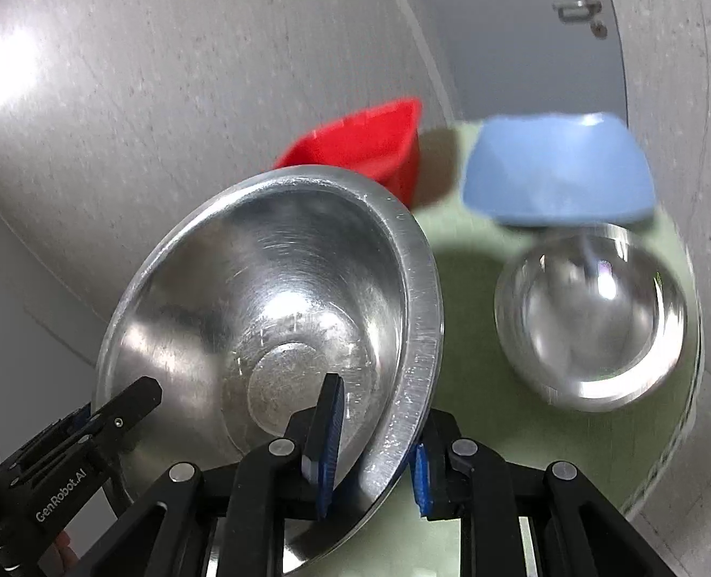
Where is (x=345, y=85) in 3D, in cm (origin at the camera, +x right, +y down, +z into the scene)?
(-4.9, -82.6, 117.8)

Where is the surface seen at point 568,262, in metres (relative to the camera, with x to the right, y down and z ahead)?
(0.131, -0.017, 0.176)

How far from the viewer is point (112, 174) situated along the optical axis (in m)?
0.97

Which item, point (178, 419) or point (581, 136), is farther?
point (581, 136)

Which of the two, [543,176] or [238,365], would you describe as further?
[543,176]

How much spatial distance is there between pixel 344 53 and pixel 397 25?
0.919 ft

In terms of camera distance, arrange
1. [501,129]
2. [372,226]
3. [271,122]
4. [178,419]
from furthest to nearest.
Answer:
[271,122] → [501,129] → [178,419] → [372,226]

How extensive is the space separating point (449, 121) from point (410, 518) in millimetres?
1628

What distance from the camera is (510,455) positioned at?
175 mm

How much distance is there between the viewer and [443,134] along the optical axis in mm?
464

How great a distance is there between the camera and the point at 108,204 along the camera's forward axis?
1021mm

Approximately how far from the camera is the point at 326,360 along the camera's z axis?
0.19 meters

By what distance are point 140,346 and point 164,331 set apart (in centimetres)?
2.0

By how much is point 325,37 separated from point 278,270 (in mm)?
1274

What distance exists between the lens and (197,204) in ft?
3.94

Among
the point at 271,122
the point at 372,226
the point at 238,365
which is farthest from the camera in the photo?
the point at 271,122

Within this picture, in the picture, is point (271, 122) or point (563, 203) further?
point (271, 122)

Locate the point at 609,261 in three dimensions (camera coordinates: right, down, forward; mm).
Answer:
(156, -18, 162)

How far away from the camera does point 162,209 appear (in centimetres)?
114.7

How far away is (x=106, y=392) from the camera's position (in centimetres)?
14.4

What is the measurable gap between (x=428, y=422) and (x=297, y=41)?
135.6cm

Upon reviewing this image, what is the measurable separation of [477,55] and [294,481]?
4.617 ft

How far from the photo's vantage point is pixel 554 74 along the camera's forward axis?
755 mm
